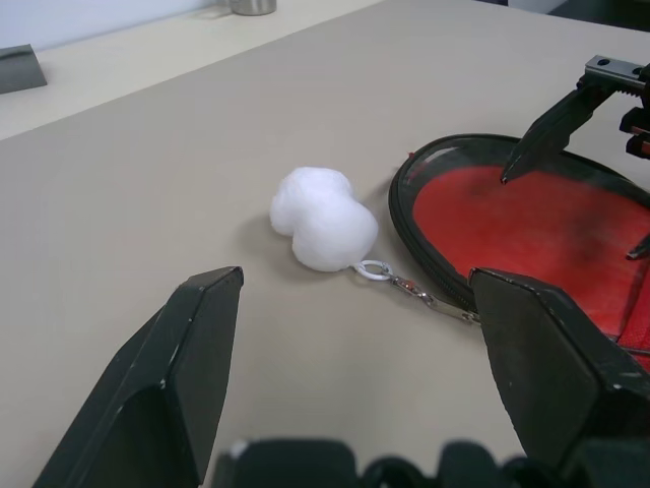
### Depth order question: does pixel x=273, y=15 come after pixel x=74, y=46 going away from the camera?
Yep.

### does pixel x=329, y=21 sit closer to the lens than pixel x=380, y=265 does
Nope.

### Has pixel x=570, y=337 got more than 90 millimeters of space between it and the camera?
Nope.

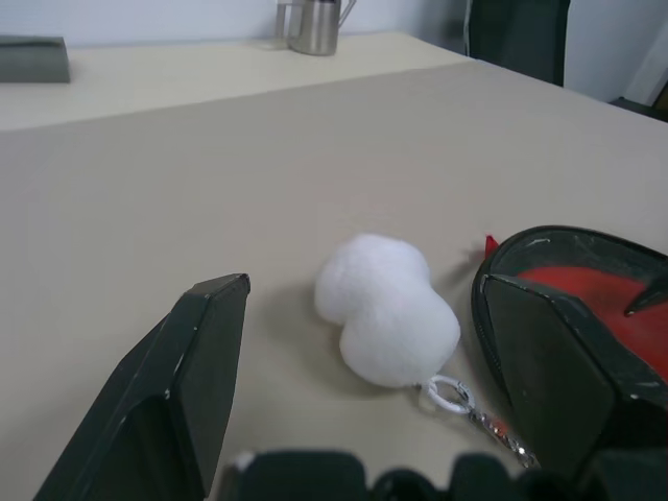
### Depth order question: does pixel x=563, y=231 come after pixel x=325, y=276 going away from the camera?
Yep.

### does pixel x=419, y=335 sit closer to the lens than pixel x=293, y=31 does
Yep.

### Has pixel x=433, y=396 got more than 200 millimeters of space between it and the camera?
Nope.

